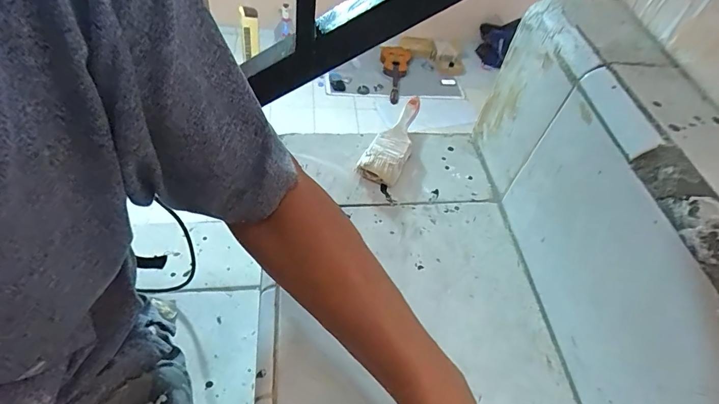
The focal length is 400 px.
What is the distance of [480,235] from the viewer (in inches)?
18.18

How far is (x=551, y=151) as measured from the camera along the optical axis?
390mm

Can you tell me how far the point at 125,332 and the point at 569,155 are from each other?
17.27 inches

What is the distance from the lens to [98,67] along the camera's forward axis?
191 millimetres

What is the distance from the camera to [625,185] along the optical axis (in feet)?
1.02

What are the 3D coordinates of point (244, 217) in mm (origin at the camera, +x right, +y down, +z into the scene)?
(-96, 13, 335)

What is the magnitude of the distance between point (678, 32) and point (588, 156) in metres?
0.14

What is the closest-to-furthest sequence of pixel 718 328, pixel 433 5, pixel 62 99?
pixel 62 99, pixel 718 328, pixel 433 5

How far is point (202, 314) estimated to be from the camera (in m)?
0.58

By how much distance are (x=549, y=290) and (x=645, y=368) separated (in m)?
0.12

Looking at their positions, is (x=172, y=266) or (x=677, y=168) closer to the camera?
(x=677, y=168)

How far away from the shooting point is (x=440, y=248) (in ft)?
1.46

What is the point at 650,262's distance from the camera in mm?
294

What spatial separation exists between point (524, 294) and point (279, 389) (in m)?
0.26

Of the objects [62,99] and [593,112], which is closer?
[62,99]

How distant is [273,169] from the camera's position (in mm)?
308

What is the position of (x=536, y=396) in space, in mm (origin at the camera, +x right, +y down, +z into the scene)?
(158, 173, 359)

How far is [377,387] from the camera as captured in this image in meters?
0.35

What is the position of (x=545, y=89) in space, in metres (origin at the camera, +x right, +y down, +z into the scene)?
(0.188, -0.114, 0.407)

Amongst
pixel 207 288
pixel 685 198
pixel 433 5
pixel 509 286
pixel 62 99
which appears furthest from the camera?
pixel 207 288

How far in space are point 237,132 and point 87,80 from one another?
101 millimetres

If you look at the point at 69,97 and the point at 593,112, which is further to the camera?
the point at 593,112
